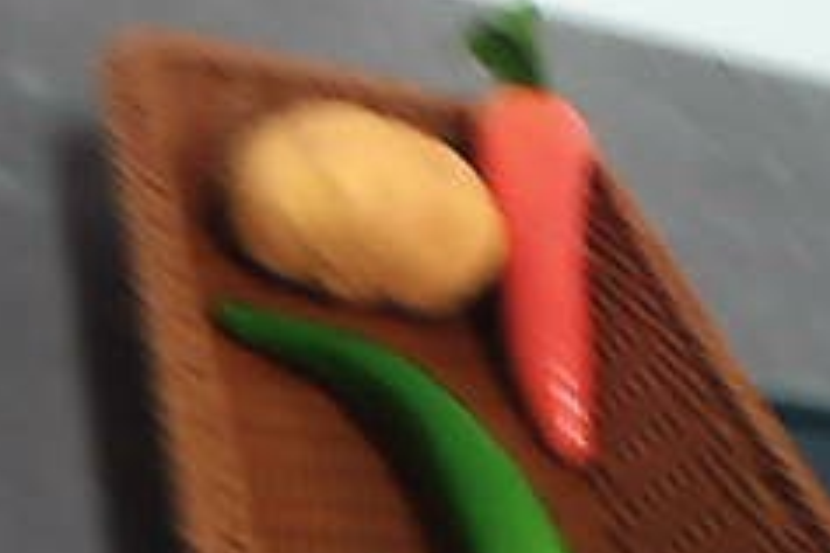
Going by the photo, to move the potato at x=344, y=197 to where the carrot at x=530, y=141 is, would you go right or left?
right
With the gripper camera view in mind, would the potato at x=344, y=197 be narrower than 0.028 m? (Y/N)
N
